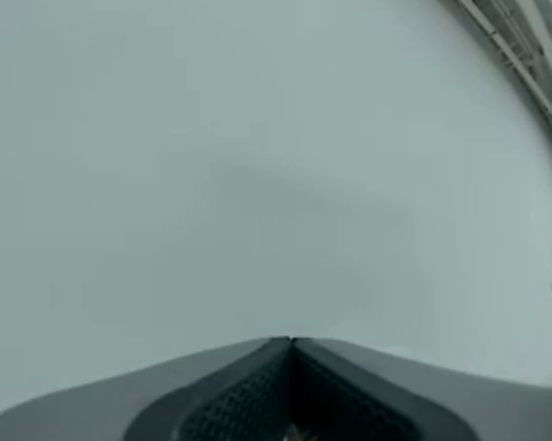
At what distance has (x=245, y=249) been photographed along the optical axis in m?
0.371

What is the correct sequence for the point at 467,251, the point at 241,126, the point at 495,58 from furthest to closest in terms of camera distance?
the point at 495,58 > the point at 467,251 > the point at 241,126

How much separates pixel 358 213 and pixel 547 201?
6.243ft

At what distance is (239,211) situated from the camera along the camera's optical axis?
0.374 metres

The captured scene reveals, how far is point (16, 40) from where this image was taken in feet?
0.802

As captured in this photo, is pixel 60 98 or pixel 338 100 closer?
pixel 60 98

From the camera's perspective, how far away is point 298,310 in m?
0.400

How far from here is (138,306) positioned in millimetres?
295

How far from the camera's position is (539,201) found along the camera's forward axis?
1360 millimetres

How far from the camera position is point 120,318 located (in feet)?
0.930

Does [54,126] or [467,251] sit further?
[467,251]

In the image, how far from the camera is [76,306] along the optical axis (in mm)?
262

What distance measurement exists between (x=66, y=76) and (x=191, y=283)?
276 mm

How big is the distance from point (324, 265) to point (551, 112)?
2.701 metres

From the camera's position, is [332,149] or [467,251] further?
[467,251]

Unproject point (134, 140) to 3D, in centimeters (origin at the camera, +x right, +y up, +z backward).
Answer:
(-16.2, 8.8, -31.4)

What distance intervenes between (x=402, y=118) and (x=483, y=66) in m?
1.100

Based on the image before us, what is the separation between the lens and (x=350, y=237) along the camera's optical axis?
0.473 metres

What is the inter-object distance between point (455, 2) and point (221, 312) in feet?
6.071

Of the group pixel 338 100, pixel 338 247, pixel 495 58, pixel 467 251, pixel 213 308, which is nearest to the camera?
pixel 213 308

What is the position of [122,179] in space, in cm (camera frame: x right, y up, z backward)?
(-16.7, 4.1, -30.2)

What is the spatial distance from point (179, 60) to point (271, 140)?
168mm

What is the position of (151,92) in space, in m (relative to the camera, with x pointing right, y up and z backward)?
(-0.154, 0.154, -0.331)
